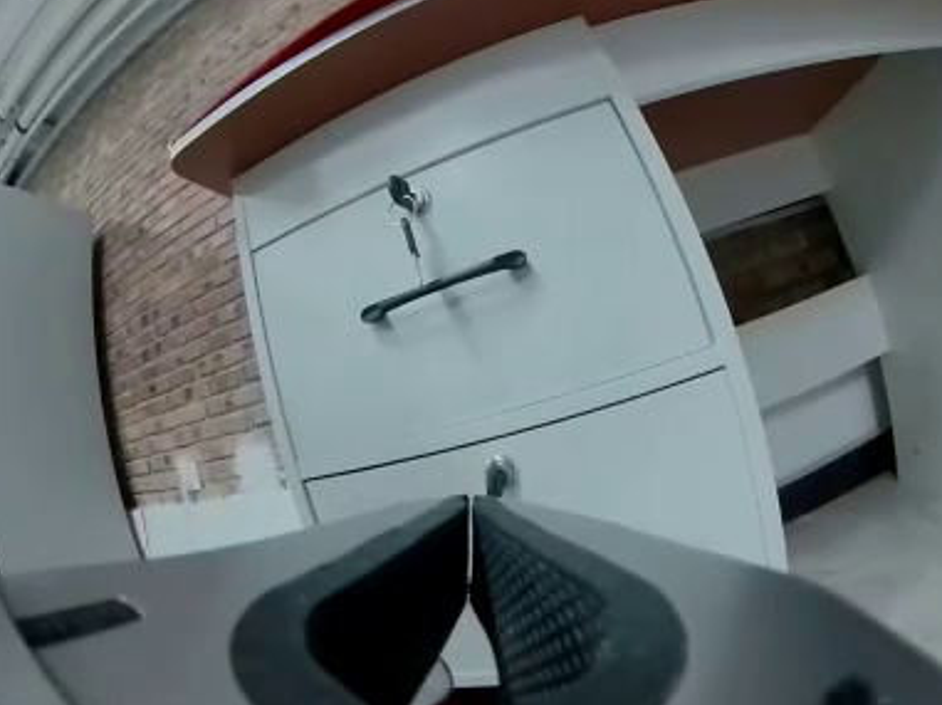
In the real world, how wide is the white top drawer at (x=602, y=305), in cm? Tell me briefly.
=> The width of the white top drawer at (x=602, y=305) is 17.6 cm.
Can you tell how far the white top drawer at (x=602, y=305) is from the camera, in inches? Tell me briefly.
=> In camera coordinates, the white top drawer at (x=602, y=305) has a depth of 8.6 in.
